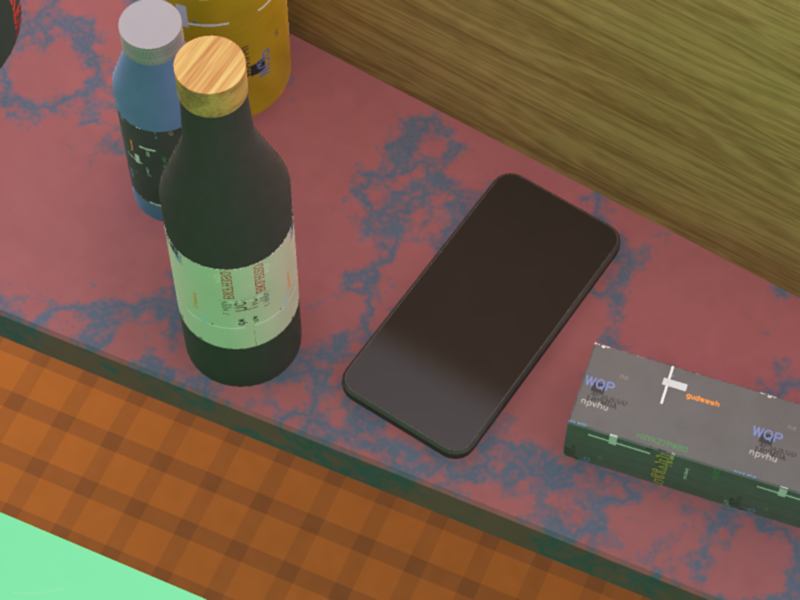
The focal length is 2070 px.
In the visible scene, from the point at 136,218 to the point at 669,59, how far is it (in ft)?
0.98

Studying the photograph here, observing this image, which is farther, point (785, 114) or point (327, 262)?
point (327, 262)

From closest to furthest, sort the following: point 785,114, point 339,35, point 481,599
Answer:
point 785,114 < point 339,35 < point 481,599

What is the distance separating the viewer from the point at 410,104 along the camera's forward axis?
3.727 feet

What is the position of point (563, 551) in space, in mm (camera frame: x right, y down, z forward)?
(80, 123, 1018)

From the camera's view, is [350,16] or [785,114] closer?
[785,114]

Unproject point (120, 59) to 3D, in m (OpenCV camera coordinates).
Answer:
(-0.136, -0.117, 1.008)

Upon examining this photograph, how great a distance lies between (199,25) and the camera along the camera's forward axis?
1049 millimetres

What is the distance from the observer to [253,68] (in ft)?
3.58

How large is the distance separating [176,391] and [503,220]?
7.59 inches

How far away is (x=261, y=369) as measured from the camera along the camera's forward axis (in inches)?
40.80

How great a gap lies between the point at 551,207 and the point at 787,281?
12.8 centimetres

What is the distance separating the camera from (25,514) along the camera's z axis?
5.741 feet

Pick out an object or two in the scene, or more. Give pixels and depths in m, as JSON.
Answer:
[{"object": "phone", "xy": [481, 315], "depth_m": 1.060}]

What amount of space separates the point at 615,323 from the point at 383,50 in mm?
196

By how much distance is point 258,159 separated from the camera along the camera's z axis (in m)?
0.91

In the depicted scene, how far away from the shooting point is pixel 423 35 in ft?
3.56

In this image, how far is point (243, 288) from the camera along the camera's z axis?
3.165 ft
